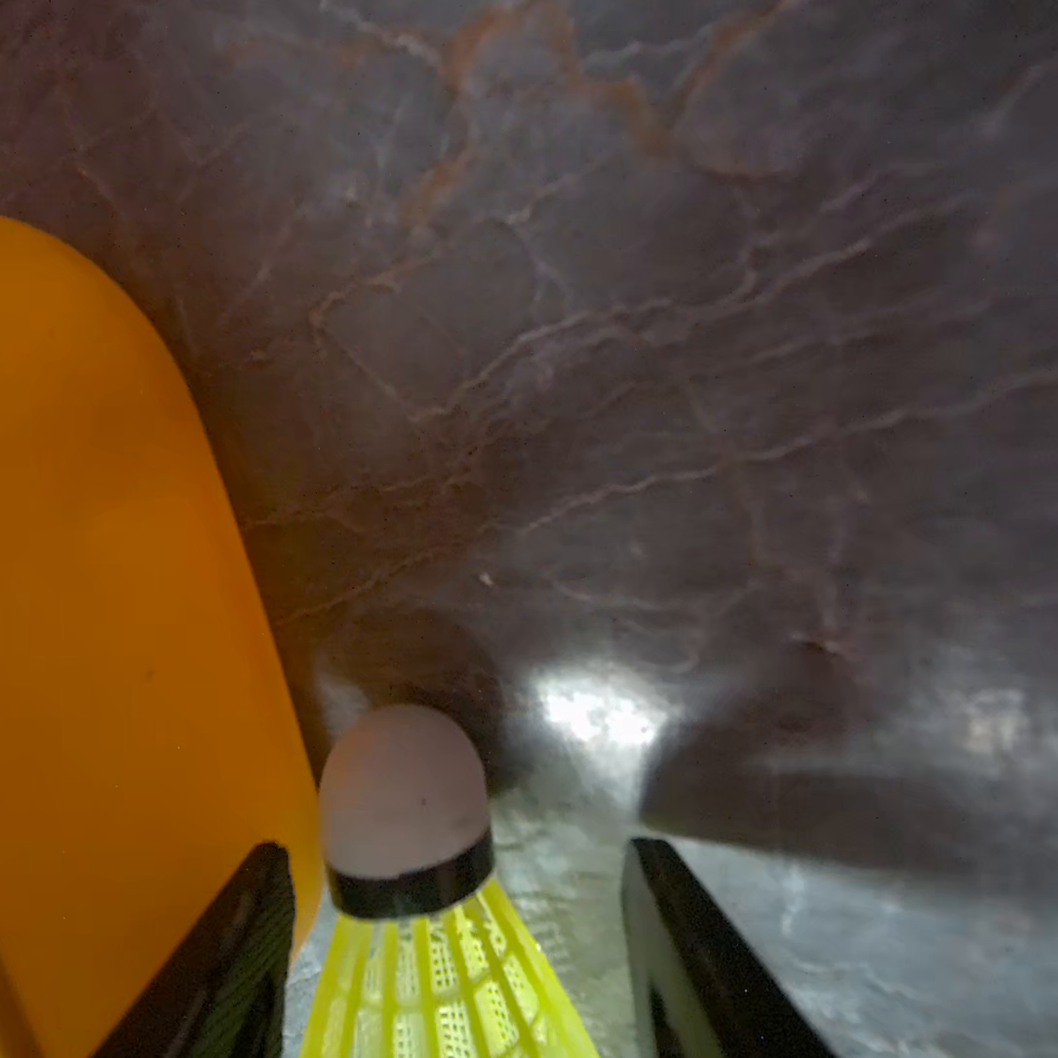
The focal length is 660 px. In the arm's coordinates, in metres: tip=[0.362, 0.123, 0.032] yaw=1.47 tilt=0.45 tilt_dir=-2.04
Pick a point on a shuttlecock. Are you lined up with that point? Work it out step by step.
Shuttlecock: at (408, 830)
Spot straight below the gripper: (458, 885)
Error right in the image ≈ -0.007 m
Error up in the image ≈ 0.009 m
Image right, in the arm's axes = (cos(yaw), sin(yaw)) = (cos(1.47), sin(1.47)) = (0.101, 0.995)
Image up, in the arm's axes = (-sin(yaw), cos(yaw)) = (-0.995, 0.101)
Move = error right × image right + error up × image up = -0.007 × (0.101, 0.995) + 0.009 × (-0.995, 0.101) = (-0.010, -0.006) m
Target = tip + move = (0.362, 0.123) + (-0.010, -0.006) = (0.352, 0.117) m
Distance to move = √((-0.010)² + (-0.006)²) = 0.012 m
Lined up (within 0.02 m)? 0.012 < 0.02, so yes
